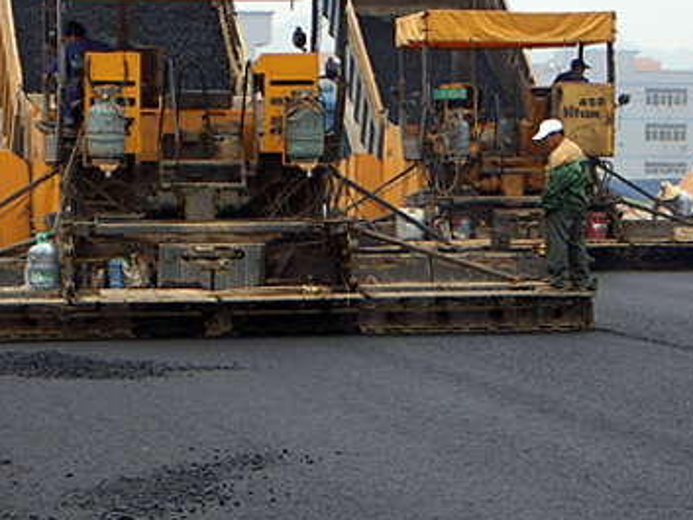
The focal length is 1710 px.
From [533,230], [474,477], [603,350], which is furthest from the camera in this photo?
[533,230]

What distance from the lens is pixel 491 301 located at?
11143 millimetres

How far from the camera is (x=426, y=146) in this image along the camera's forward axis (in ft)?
60.0

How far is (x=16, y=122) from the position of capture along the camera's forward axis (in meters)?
14.1

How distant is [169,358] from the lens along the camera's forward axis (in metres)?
9.96

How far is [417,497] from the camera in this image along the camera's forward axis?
6068mm

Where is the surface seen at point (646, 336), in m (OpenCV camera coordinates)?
(1.95, 0.50, 11.08)

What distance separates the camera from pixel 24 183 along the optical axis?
1345 centimetres

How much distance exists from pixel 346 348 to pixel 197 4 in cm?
504

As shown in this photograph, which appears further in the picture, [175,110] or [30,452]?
[175,110]

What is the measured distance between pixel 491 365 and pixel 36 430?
305 centimetres

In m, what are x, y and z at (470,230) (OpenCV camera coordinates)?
(1.26, -0.30, 17.45)

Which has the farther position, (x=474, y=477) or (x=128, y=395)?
(x=128, y=395)

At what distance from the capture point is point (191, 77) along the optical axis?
13.1 metres

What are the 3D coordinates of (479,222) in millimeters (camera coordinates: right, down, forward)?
(1387, -387, 17793)

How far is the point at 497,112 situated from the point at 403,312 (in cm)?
798

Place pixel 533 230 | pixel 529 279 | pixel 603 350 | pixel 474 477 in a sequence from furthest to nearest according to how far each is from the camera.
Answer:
1. pixel 533 230
2. pixel 529 279
3. pixel 603 350
4. pixel 474 477

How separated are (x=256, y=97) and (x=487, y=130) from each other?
23.4 feet

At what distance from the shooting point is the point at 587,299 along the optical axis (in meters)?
11.3

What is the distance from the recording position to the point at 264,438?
7306 millimetres

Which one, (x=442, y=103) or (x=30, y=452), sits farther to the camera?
(x=442, y=103)

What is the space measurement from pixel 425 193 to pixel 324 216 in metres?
6.32

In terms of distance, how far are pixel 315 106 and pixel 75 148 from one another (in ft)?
5.31
